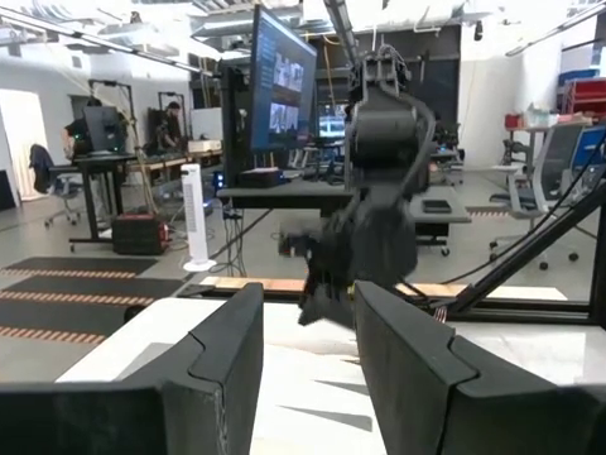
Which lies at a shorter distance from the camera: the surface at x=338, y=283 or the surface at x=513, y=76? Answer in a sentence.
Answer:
Of the surface at x=338, y=283 and the surface at x=513, y=76, the lower depth value goes to the surface at x=338, y=283.
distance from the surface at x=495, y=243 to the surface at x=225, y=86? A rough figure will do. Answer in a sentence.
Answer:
Going straight from the surface at x=495, y=243 to the surface at x=225, y=86 covers 3.2m.
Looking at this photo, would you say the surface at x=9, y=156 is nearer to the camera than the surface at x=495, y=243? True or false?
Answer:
False
